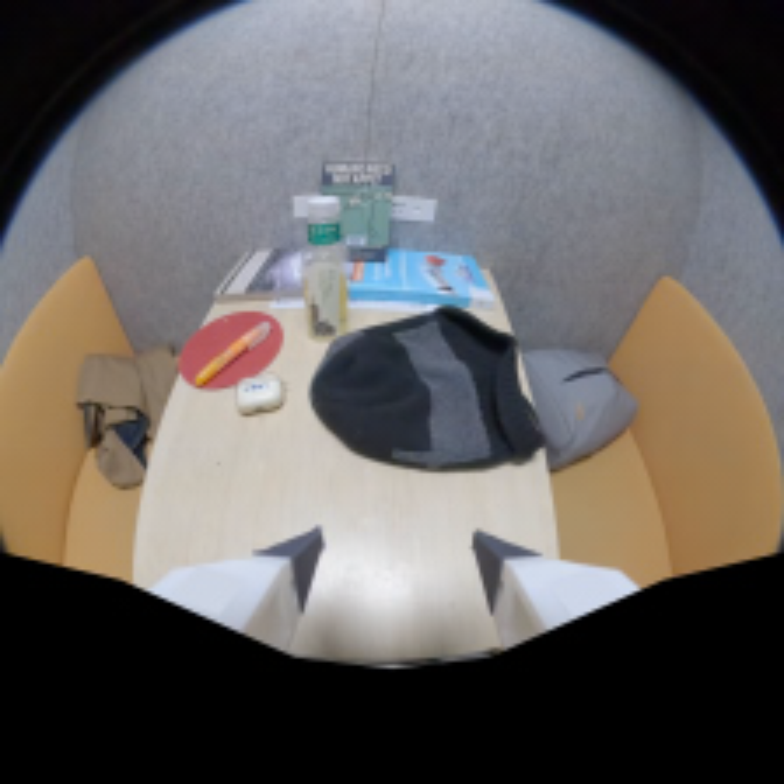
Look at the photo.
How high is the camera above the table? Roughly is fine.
It's 28 centimetres up.
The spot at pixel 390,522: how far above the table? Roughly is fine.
It's 0 centimetres up.
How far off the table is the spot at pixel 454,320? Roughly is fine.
Its height is 3 centimetres.
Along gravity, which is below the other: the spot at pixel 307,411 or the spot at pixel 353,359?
It's the spot at pixel 307,411.
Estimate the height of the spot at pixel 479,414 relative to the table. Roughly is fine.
It's 3 centimetres up.
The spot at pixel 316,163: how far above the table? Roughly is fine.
Its height is 23 centimetres.
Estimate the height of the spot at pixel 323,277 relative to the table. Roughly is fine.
Its height is 11 centimetres.
